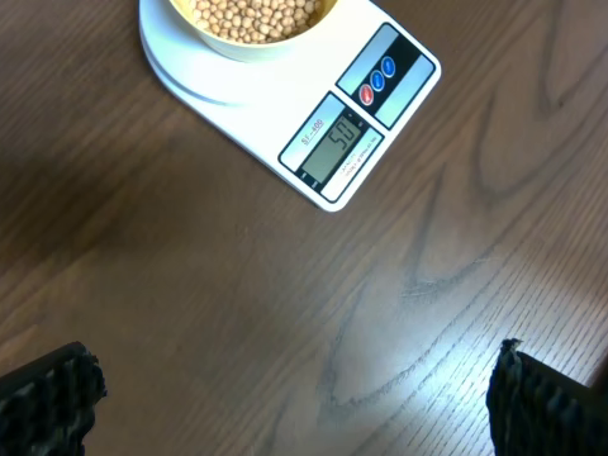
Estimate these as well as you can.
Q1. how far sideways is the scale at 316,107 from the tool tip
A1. From here, 1.3 centimeters to the right.

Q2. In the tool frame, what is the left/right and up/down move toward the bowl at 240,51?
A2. Go 3.7 centimeters to the left and 5.9 centimeters up.

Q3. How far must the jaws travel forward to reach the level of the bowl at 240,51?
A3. 21.3 centimeters more.

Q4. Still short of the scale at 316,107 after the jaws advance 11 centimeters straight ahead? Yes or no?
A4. yes

